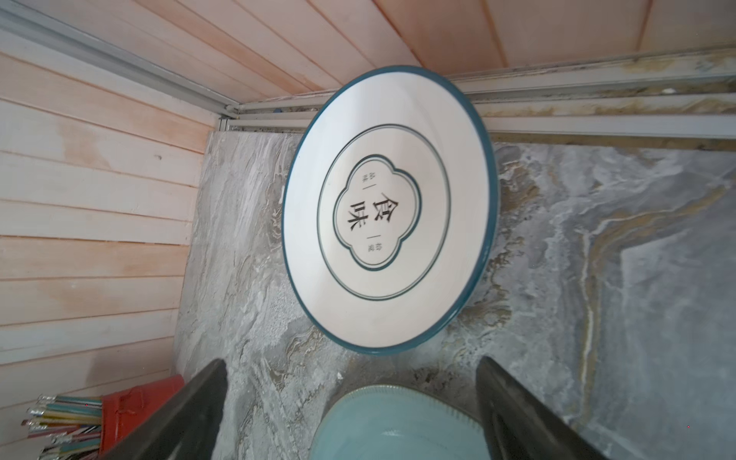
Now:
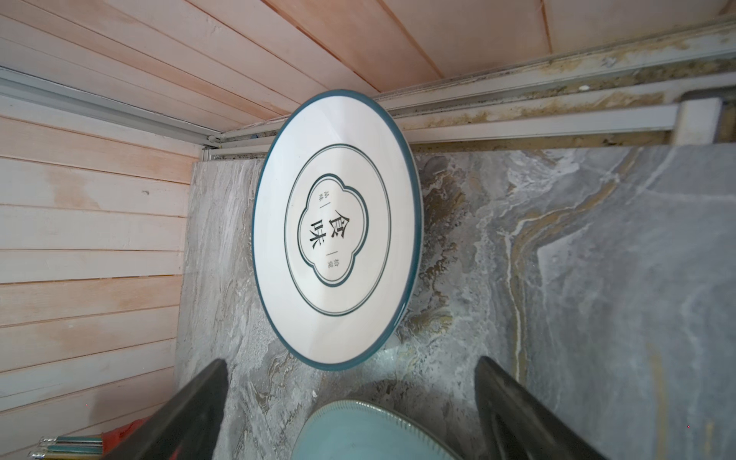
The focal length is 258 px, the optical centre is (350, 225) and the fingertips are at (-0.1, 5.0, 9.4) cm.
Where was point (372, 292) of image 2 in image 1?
[421, 279]
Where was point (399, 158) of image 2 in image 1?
[473, 142]
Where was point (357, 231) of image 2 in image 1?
[407, 216]
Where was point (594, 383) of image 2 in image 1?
[674, 389]
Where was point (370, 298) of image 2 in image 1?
[418, 285]
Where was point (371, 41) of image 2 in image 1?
[443, 17]
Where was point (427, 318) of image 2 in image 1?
[481, 311]
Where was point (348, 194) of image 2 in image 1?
[398, 177]
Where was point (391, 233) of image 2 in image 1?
[450, 220]
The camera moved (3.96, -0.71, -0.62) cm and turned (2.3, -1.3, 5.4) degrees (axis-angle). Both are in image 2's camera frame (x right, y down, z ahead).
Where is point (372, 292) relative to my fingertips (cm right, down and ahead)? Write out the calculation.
In image 1: (421, 279)
Lens distortion: small
With the camera's turn undone = (421, 279) rotated by (-2.3, 1.3, -5.4) degrees = (433, 283)
Disparity in x = 433 - 372 = 61 px
Pixels from centre = 433 - 350 = 83 px
Depth = (focal length * move right - pixels from centre * move ahead) / disparity = (258 * 3.96 - 83 * (-0.62)) / 61 = (1021.68 - (-51.46)) / 61 = 1073.14 / 61 = 17.6 cm
Right of the camera: about 1.5 cm
Down from the camera: about 4.2 cm
From the fingertips = (right, down, depth) - fingertips = (1.5, 4.2, 17.6) - (-0.1, 5.0, 9.4) = (1.6, -0.8, 8.2) cm
Between the fingers? no
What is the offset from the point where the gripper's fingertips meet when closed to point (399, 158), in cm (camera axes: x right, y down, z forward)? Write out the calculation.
In image 1: (473, 142)
Lens distortion: small
With the camera's turn undone = (473, 142) rotated by (-2.3, 1.3, -5.4) degrees = (471, 141)
Disparity in x = 471 - 399 = 72 px
Pixels from centre = 471 - 350 = 121 px
Depth = (focal length * move right - pixels from centre * move ahead) / disparity = (258 * 3.96 - 121 * (-0.62)) / 72 = (1021.68 - (-75.02)) / 72 = 1096.7 / 72 = 15.2 cm
Right of the camera: about 2.9 cm
Down from the camera: about -3.8 cm
From the fingertips = (right, down, depth) - fingertips = (2.9, -3.8, 15.2) - (-0.1, 5.0, 9.4) = (3.0, -8.8, 5.8) cm
Between the fingers? no
